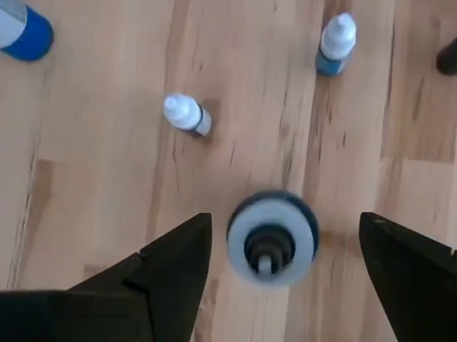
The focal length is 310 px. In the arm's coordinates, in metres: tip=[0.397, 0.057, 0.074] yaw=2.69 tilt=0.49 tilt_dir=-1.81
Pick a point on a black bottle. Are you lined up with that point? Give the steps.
Black bottle: at (271, 238)
Spot straight below the gripper: (289, 224)
Offset right in the picture ≈ -0.005 m
Offset up in the picture ≈ -0.004 m
Picture right, in the arm's axes = (cos(yaw), sin(yaw)) = (cos(2.69), sin(2.69)) = (-0.900, 0.436)
Picture up, in the arm's axes = (-sin(yaw), cos(yaw)) = (-0.436, -0.900)
Move = offset right × picture right + offset up × picture up = -0.005 × (-0.900, 0.436) + (-0.004) × (-0.436, -0.900) = (0.006, 0.001) m
Goal = tip + move = (0.397, 0.057) + (0.006, 0.001) = (0.403, 0.058) m
Length of the move = √(0.006² + 0.001²) = 0.006 m
Lined up (within 0.02 m)? 0.006 < 0.02, so yes
